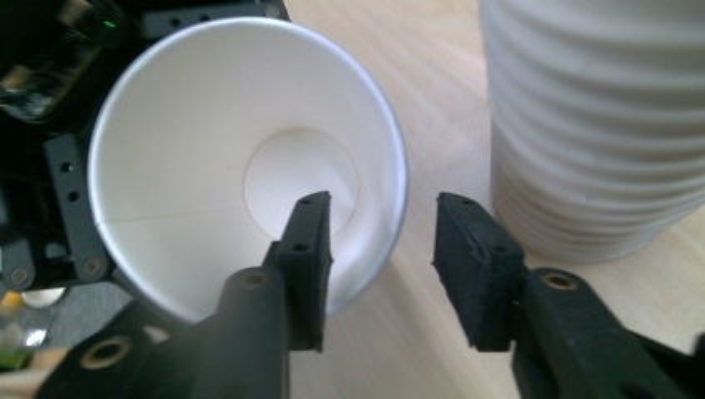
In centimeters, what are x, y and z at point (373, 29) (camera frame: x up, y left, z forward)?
(14.5, -1.8, 30.6)

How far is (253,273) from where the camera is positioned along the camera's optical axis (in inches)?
2.69

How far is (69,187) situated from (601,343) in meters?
0.15

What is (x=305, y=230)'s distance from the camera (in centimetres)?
7.8

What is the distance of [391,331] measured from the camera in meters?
0.21

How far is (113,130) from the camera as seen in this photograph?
0.10 metres

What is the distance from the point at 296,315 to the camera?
72 mm

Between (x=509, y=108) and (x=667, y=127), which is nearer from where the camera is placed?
(x=667, y=127)

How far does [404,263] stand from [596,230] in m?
0.10

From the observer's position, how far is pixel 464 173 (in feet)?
0.75

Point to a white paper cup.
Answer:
(207, 142)

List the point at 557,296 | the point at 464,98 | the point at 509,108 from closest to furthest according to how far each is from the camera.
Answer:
the point at 557,296
the point at 509,108
the point at 464,98

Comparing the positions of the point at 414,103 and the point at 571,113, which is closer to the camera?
the point at 571,113

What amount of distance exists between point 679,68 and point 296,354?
0.22m

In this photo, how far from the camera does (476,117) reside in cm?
24.0

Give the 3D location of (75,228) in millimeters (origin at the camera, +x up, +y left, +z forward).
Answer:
(-10, 94, 123)

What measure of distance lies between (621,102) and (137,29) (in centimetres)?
15.3

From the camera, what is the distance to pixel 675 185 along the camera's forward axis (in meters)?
0.11
